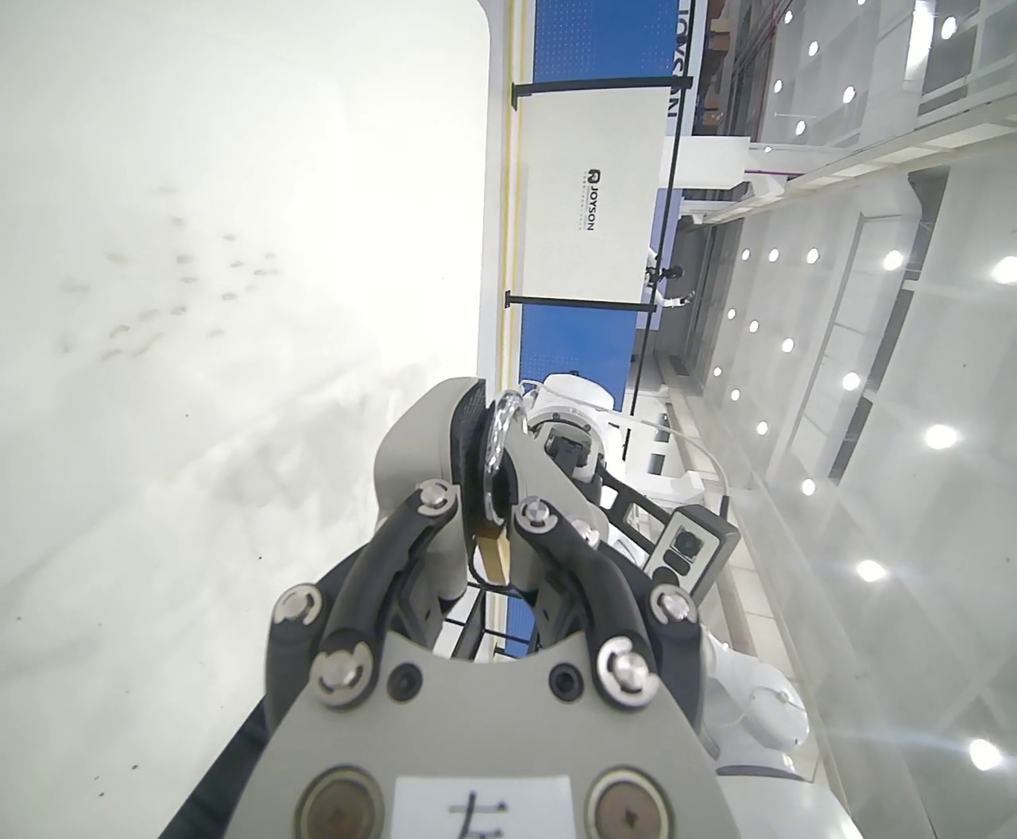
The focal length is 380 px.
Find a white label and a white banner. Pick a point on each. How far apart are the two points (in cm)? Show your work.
White label: at (432, 808), depth ~ 4.6 cm
White banner: at (591, 147), depth ~ 278.3 cm
Offset in the image plane ~ 223.2 cm
Depth offset = 278.3 - 4.6 = 273.7 cm
Total distance = sqrt(offset in the image plane**2 + depth offset**2) = sqrt(223.2**2 + 273.7**2) = 353.2 cm
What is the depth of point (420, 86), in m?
0.343
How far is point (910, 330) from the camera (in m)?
3.270
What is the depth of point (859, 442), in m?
3.788
